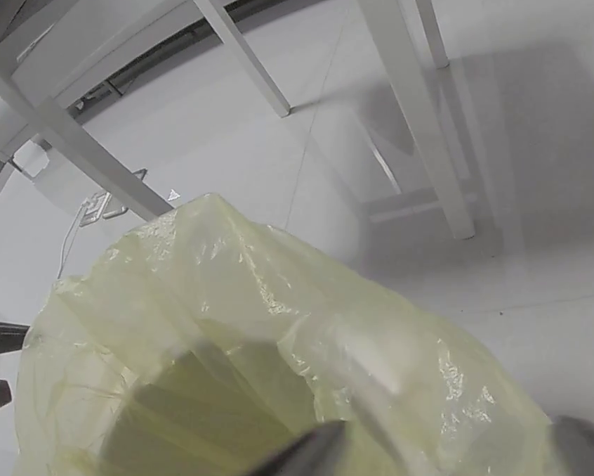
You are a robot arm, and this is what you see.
1. Pick the nearer of pixel (328, 162) and pixel (573, 309).
Pixel (573, 309).
2. distance pixel (564, 221) and pixel (398, 21)
Answer in mm.
Around 294 mm.
3. Camera distance of pixel (305, 74) (mm)?
Around 826 mm.
4. how far behind pixel (564, 221), depth-wise, is pixel (526, 149) (mm)?
Around 75 mm.
5. i need the depth for pixel (407, 74)
Answer in mm.
Around 236 mm.
6. How far back from the lens is pixel (398, 21) (mm)?
Around 209 mm.
